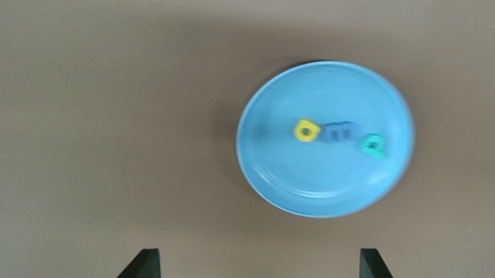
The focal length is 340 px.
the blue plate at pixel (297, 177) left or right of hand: right
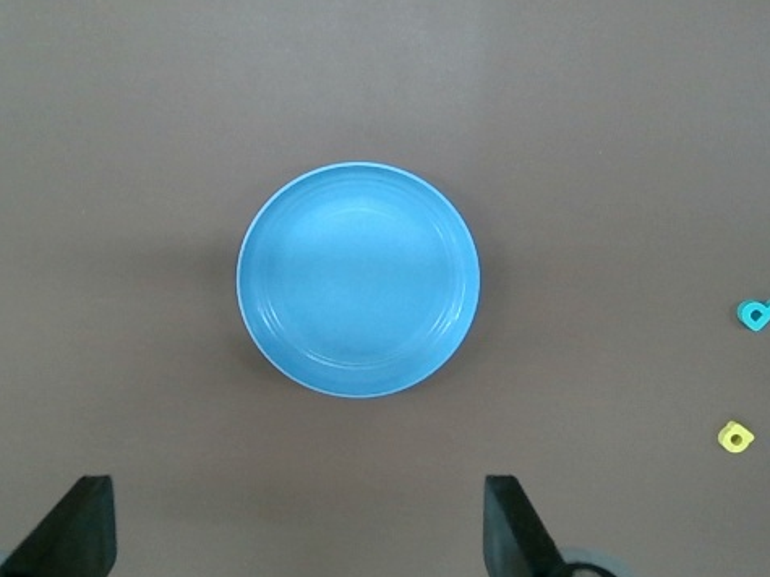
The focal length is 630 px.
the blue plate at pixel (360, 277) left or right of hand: right
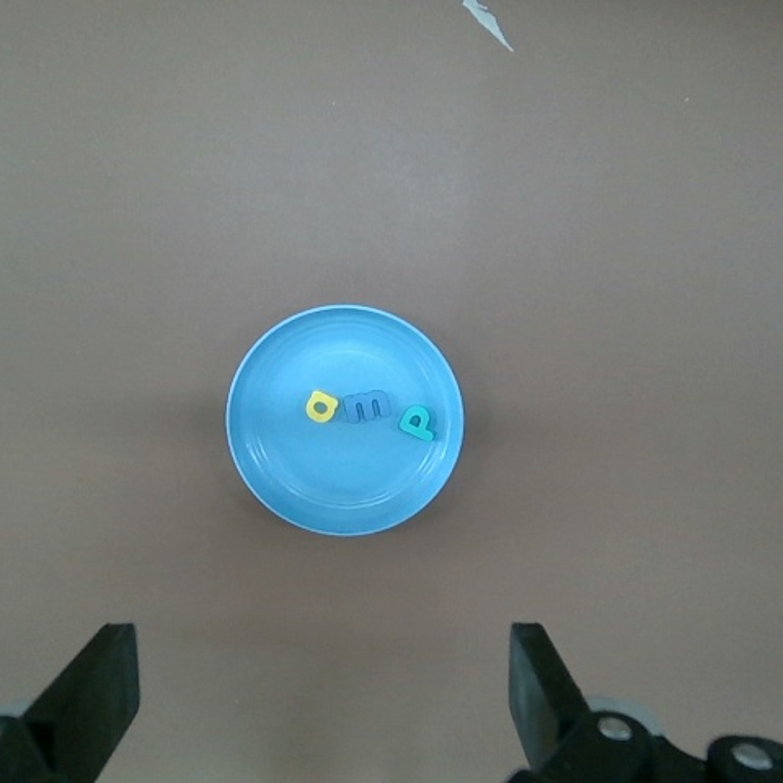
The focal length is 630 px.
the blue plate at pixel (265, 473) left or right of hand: left
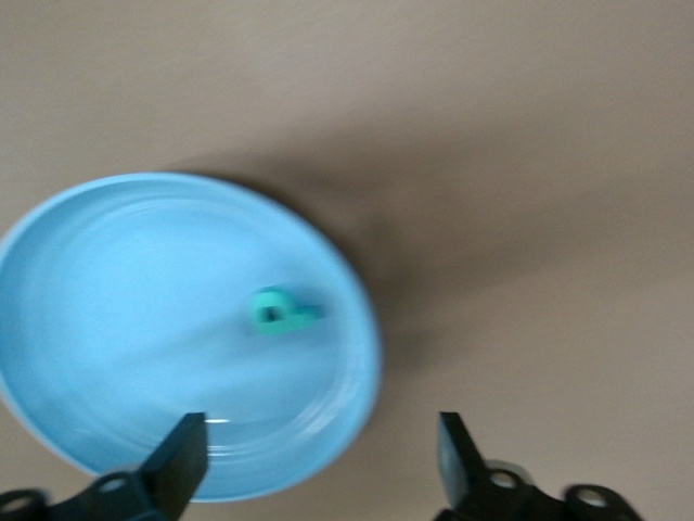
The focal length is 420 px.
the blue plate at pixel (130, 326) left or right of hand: left
